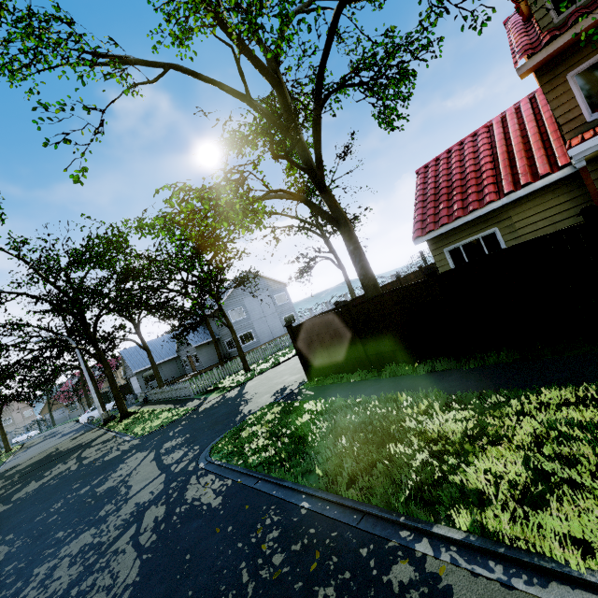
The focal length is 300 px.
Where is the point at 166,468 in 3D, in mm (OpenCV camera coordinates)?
(-3652, 4684, 8258)

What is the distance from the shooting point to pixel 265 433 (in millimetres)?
7559

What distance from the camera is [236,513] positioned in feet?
15.8

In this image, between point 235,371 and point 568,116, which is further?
point 235,371

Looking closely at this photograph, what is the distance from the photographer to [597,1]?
23.4ft

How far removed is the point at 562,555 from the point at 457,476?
4.15ft

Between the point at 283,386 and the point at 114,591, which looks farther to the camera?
the point at 283,386

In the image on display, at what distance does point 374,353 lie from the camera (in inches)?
344

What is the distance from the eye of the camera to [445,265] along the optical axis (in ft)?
40.4

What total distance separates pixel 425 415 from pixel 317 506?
2.39 meters

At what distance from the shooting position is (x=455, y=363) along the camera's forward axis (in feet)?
22.1

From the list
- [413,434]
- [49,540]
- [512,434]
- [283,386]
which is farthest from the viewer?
[283,386]

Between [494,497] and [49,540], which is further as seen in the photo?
[49,540]

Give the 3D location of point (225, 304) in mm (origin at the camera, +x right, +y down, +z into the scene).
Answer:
(-8448, 592, 34438)

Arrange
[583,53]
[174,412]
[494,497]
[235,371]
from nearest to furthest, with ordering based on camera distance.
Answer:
1. [494,497]
2. [583,53]
3. [174,412]
4. [235,371]

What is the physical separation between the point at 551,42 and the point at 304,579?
12861 millimetres

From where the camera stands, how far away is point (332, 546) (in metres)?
3.42

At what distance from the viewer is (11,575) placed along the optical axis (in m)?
5.84

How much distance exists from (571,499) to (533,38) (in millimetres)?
11690

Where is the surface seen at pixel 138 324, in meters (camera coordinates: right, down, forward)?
(-16.45, 2.64, 30.70)

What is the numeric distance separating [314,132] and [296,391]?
30.4ft

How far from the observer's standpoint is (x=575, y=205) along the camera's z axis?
30.1 ft

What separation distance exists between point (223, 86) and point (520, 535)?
48.5ft
